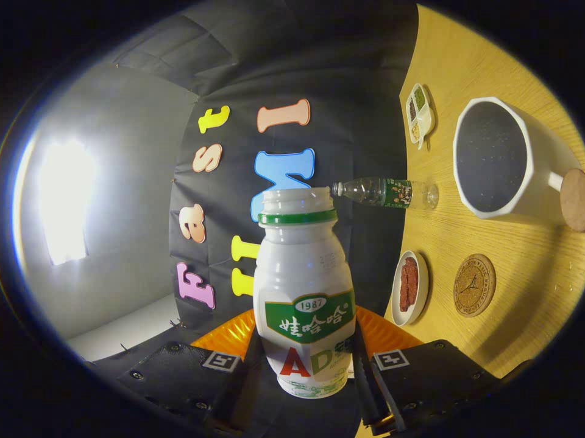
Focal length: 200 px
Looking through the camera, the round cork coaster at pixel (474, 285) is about 13.1 centimetres away.
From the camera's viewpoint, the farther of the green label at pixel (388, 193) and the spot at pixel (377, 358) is the green label at pixel (388, 193).
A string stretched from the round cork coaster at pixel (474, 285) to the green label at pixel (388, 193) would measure 23.4 centimetres.
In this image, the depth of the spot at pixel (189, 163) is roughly 100.6 centimetres.
